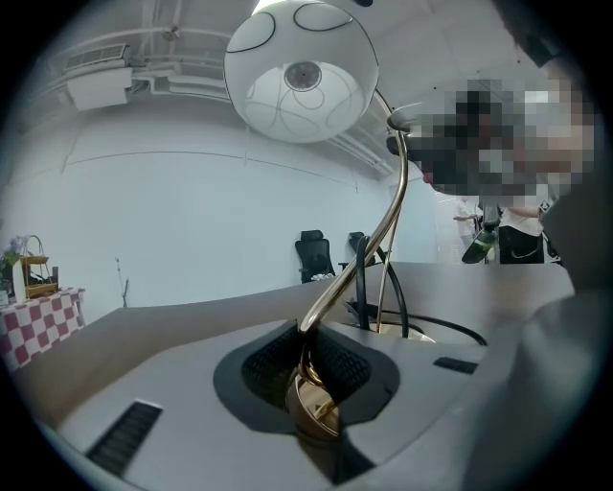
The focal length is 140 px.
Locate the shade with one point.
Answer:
(301,72)

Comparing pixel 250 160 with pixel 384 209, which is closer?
pixel 250 160

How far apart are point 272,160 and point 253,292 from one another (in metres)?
1.769

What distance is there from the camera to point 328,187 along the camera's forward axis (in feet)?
7.944

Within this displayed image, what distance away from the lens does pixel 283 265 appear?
1824 mm

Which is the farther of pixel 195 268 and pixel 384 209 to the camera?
pixel 384 209

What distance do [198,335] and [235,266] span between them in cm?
141.3

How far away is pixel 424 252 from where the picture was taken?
2965 mm

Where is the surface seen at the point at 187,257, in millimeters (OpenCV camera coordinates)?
(-1191, 122, 1207)

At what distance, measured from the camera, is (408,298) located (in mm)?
286

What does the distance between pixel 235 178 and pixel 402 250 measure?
396.8 centimetres

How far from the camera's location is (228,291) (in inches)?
56.06

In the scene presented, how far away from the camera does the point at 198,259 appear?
1.272m

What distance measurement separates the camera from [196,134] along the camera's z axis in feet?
4.067

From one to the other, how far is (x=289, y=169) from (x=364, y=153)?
1688mm

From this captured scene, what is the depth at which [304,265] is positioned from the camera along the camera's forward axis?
1.865 m

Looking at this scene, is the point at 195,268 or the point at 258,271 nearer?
the point at 195,268

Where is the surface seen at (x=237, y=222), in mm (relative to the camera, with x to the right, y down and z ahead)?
(-781, -254, 1532)
